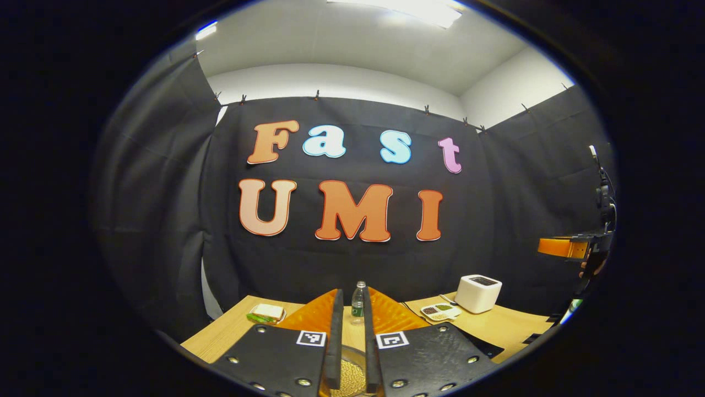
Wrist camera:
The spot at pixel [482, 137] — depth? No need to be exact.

Looks like 35 in.

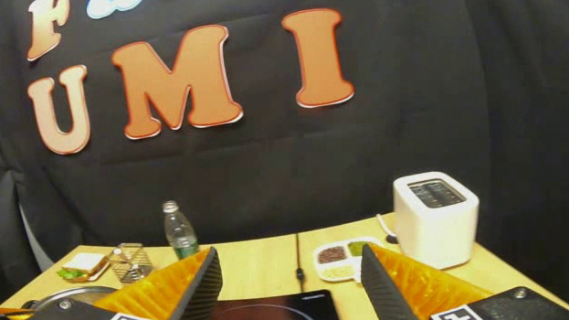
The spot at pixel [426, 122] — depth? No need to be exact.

Looks like 32 in.

